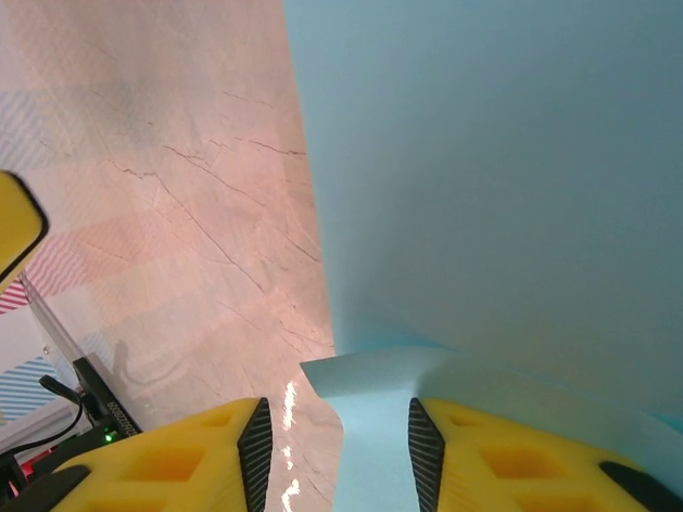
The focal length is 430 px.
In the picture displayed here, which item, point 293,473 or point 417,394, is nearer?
point 417,394

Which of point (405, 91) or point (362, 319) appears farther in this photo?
point (362, 319)

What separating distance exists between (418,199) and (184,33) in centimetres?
7.5

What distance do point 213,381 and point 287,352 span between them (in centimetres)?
6.7

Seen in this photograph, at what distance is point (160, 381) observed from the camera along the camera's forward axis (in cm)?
23.3

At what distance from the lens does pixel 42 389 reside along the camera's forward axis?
584 millimetres

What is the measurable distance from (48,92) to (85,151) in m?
0.035

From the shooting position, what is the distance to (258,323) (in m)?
0.130

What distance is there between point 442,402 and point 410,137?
0.168 feet

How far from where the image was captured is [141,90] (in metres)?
0.129

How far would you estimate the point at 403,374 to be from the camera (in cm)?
9.0

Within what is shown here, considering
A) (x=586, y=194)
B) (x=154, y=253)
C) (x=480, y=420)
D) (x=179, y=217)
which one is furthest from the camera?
(x=154, y=253)

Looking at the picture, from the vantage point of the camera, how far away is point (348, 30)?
72mm

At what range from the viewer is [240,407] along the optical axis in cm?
8.3

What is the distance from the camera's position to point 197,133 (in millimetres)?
116

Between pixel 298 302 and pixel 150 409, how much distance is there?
21.8cm

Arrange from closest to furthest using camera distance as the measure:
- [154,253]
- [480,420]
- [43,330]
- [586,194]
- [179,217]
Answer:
[586,194], [480,420], [179,217], [154,253], [43,330]

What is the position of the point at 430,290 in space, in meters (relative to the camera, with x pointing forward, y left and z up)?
(0.079, -0.016, -0.006)

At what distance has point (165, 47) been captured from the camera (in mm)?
111

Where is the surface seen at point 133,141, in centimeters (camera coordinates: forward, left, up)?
(14.6, 7.2, 4.0)

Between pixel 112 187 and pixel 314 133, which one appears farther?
pixel 112 187

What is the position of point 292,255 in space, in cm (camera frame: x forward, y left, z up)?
(10.5, 1.2, 0.0)
